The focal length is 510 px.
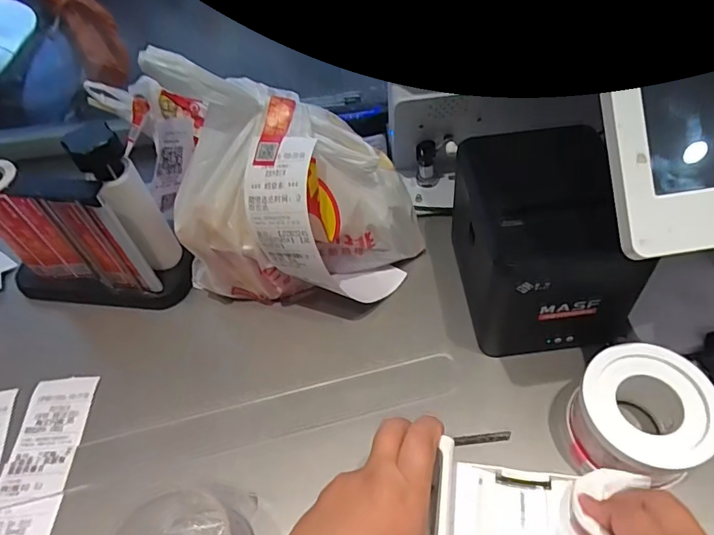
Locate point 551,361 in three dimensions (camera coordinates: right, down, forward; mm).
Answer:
(168, 81, 428)

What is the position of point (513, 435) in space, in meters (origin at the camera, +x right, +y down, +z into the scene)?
(0.124, 0.133, 0.393)

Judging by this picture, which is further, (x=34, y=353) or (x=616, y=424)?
(x=34, y=353)

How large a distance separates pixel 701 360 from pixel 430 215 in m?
0.284

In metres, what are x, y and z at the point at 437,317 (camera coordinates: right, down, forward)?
(0.075, 0.046, 0.465)

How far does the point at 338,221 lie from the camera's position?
0.434 metres

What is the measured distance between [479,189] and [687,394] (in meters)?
0.208

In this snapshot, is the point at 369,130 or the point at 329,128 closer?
the point at 329,128

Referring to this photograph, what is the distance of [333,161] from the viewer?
420mm

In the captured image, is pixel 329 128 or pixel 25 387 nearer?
pixel 329 128

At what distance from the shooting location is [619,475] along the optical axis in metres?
0.336

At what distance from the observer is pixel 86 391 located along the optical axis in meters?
0.455

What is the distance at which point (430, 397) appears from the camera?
1.376ft

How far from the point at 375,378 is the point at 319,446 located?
7.0cm

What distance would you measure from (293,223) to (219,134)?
0.334ft

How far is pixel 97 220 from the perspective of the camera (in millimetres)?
431

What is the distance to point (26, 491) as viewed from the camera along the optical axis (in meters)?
0.409

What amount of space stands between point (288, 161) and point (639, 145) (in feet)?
0.780

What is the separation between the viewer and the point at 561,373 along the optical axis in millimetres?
420

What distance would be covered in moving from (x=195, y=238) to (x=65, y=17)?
227.4 centimetres

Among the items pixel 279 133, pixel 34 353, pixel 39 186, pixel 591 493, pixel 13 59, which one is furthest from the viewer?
pixel 13 59

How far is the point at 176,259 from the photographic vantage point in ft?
1.733

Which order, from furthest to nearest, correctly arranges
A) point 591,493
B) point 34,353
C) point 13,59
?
point 13,59 → point 34,353 → point 591,493
